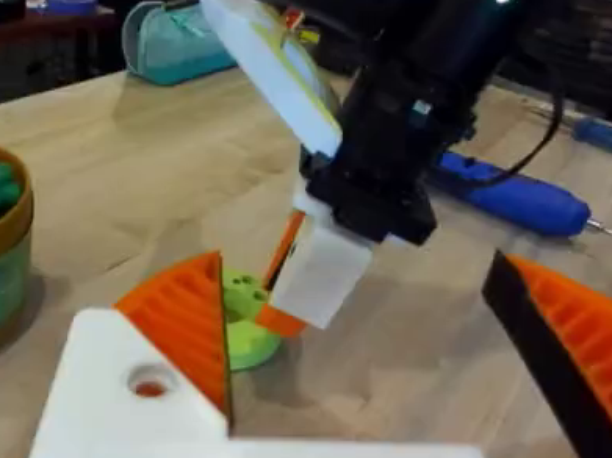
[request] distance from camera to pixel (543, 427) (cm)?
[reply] 38.0 centimeters
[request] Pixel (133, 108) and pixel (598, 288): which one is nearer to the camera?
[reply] Pixel (598, 288)
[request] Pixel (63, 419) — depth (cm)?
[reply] 9.1 centimeters
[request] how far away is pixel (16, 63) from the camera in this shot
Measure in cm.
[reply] 255.4 centimeters
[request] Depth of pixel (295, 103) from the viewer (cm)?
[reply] 25.9 centimeters
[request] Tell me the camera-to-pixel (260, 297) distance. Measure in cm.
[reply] 40.5 centimeters
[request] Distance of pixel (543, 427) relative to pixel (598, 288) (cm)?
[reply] 19.0 centimeters
